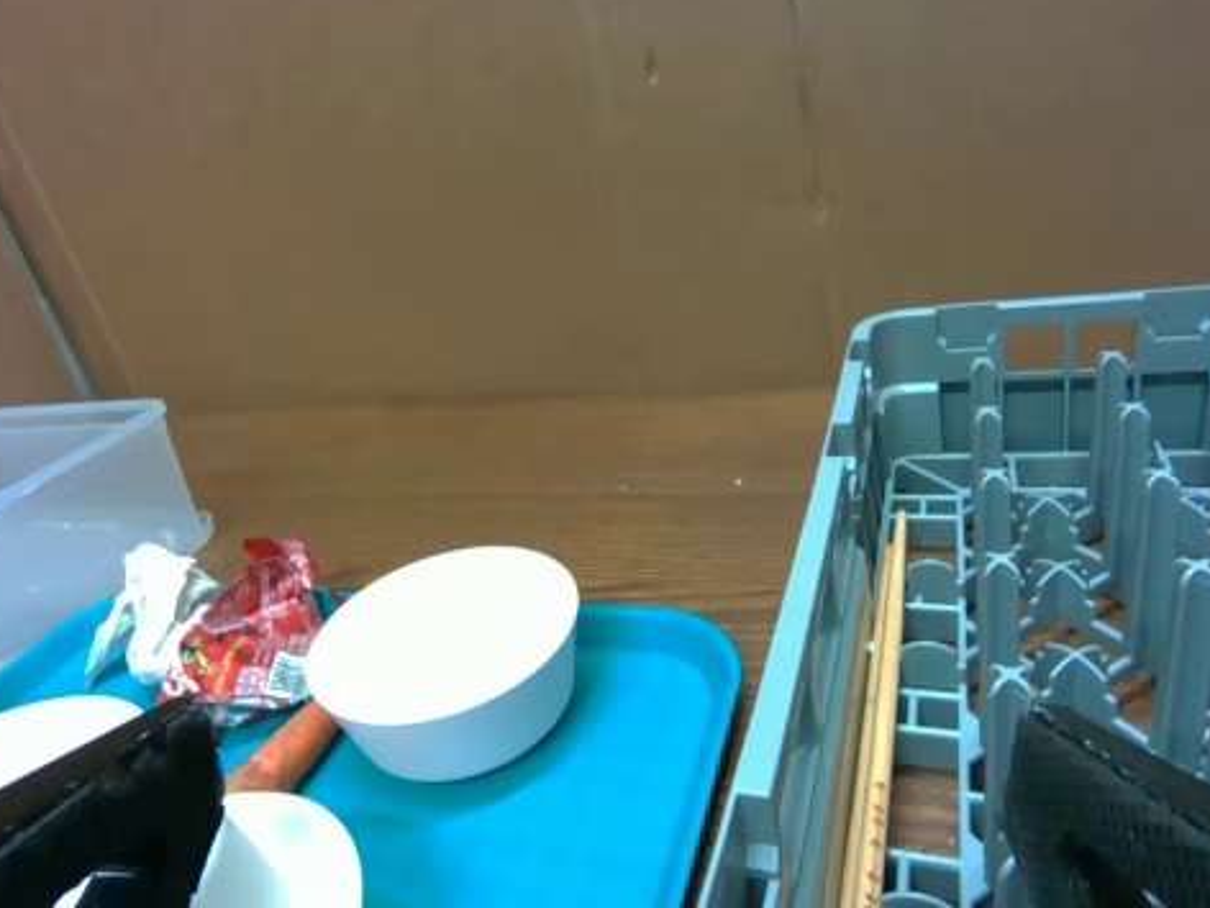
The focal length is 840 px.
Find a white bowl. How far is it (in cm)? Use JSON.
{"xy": [439, 663], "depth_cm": 39.2}
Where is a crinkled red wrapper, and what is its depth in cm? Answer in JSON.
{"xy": [244, 650], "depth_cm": 41.7}
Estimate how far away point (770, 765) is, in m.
0.193
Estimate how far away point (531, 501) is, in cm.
55.5
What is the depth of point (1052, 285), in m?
0.540
